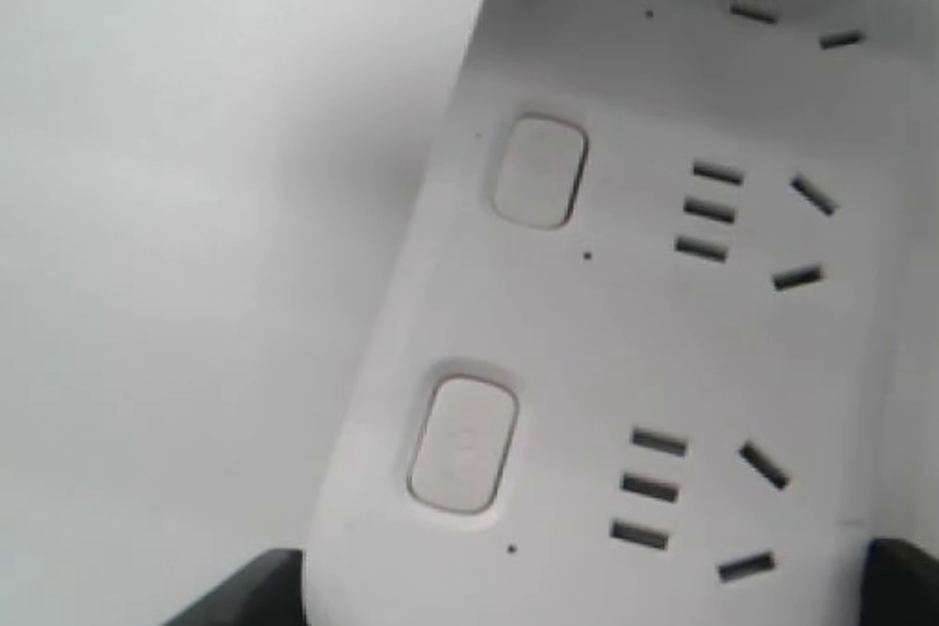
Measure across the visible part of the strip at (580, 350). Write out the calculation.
True size ≈ 6.5 cm
Edges: (380, 318), (881, 400)
Apparent size = √((881 - 380)² + (400 - 318)²) = 508 px
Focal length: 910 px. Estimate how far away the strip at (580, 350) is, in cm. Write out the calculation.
Distance = focal length × true size / apparent size = 910 × 6.5 / 508 = 11.6 cm
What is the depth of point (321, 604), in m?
0.104
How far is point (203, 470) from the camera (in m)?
0.141
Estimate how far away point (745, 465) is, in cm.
11.3
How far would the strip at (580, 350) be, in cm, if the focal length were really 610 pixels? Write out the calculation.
Distance = focal length × true size / apparent size = 610 × 6.5 / 508 = 7.8 cm
